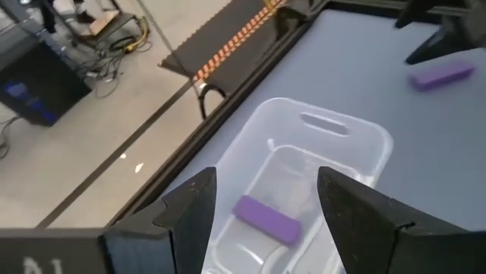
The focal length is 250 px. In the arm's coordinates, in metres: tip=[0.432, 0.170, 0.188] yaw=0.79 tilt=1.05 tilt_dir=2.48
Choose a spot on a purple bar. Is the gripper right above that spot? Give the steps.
Purple bar: pixel (265, 219)
Going straight down, the gripper lands at: (291, 272)
Error right in the image: about -0.022 m
Error up in the image: about 0.050 m
Image right, in the arm's axes = (cos(yaw), sin(yaw)) = (cos(0.79), sin(0.79)) = (0.704, 0.710)
Image up, in the arm's axes = (-sin(yaw), cos(yaw)) = (-0.710, 0.704)
Move = error right * image right + error up * image up = -0.022 * (0.704, 0.710) + 0.050 * (-0.710, 0.704) = (-0.051, 0.020) m
Target = tip + move = (0.432, 0.170) + (-0.051, 0.020) = (0.381, 0.190) m
Length of the move = sqrt((-0.051)^2 + 0.020^2) = 0.055 m
Lined up (within 0.02 m)? 0.055 >= 0.02, so no
